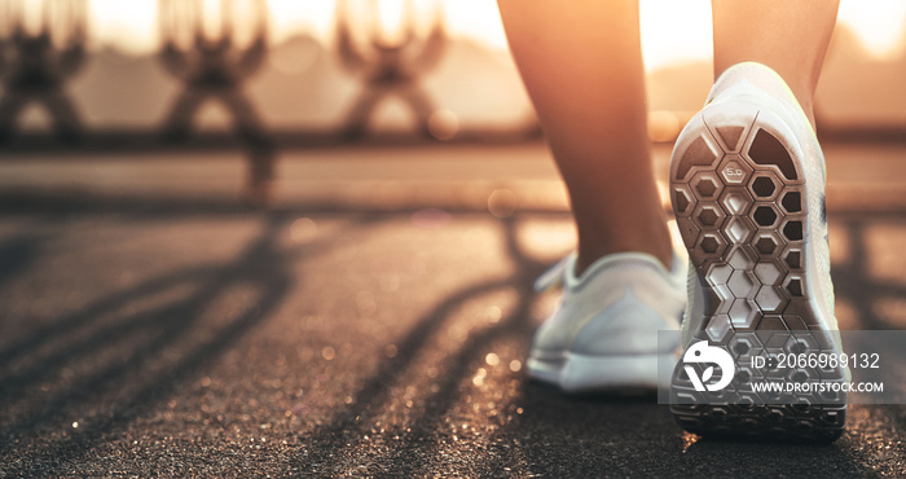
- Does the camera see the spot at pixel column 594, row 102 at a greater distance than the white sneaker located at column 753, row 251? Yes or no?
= yes
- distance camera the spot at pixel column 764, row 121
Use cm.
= 78.5
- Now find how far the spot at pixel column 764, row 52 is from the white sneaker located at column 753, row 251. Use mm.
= 123
